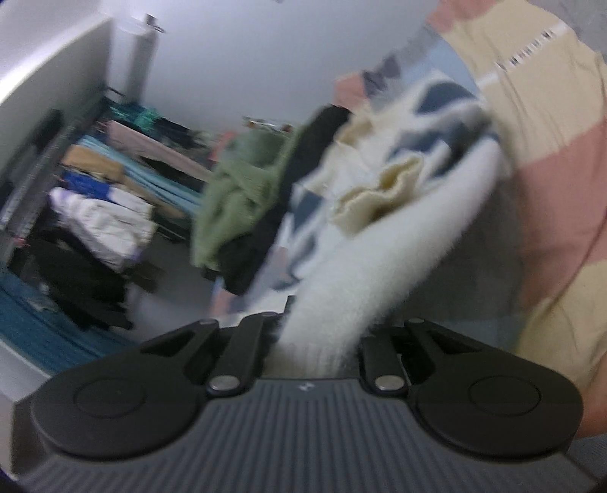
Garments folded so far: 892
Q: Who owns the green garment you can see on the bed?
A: I can't tell who owns it from the photo.
Q: How far away does the green garment @ (243, 190) sit from the point where this was shot (cm)? Return JSON.
A: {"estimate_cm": 89.5}
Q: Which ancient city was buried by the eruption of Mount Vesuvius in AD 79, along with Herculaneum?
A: Pompeii
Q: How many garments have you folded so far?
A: 892 garments
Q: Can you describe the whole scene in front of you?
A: Clothes are strewn over a bed with a patchwork-patterned cover, including a green garment, a black one and a white one with blue patches. My gripper is at the bottom of the view, with pale fabric at its fingers. More clothes in blue, white, black and tan are piled up in the blurry background on the left.
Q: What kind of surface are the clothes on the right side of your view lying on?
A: A bed with a patchwork-patterned cover
